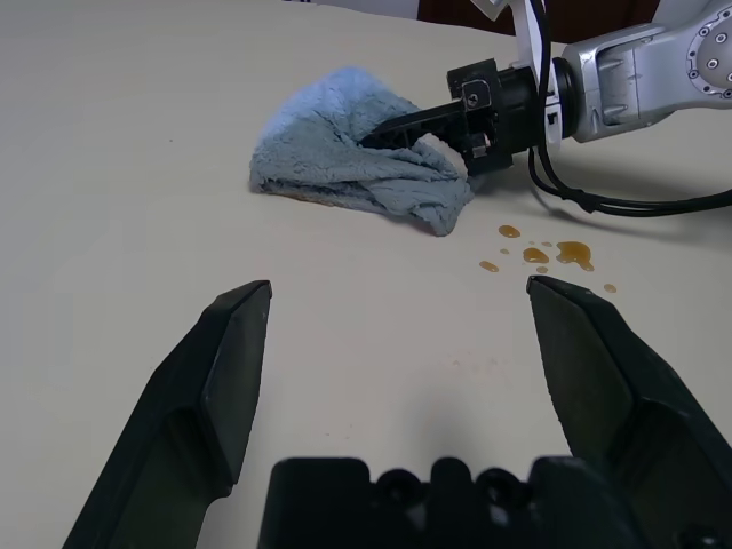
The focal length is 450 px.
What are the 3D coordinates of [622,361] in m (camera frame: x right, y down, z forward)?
(0.046, 0.016, 0.082)

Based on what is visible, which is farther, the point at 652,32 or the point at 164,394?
the point at 652,32

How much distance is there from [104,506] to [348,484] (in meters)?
0.03

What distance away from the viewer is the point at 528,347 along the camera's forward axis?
0.22 meters

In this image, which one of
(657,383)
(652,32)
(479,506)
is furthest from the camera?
(652,32)

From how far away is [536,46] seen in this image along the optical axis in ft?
0.91

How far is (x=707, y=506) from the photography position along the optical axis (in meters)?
0.07

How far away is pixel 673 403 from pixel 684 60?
10.95 inches

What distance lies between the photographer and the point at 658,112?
0.28 metres

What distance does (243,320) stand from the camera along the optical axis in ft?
0.34

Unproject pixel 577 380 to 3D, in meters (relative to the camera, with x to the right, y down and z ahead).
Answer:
(0.045, 0.023, 0.097)

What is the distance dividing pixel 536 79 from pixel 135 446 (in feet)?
0.97

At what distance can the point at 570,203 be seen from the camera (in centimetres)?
32.9

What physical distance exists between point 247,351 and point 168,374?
0.93 inches

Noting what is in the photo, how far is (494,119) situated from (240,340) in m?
0.25

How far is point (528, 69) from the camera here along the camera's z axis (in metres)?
0.28

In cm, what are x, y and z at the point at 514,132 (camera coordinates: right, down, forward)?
(9.4, -9.3, 29.3)

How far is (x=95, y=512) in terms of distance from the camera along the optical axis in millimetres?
61

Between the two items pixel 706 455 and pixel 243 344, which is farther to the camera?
pixel 243 344

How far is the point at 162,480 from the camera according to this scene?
0.07 m

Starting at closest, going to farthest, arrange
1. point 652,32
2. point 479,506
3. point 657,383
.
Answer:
point 479,506 → point 657,383 → point 652,32

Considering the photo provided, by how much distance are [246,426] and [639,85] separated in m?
0.30

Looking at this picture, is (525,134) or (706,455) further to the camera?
(525,134)
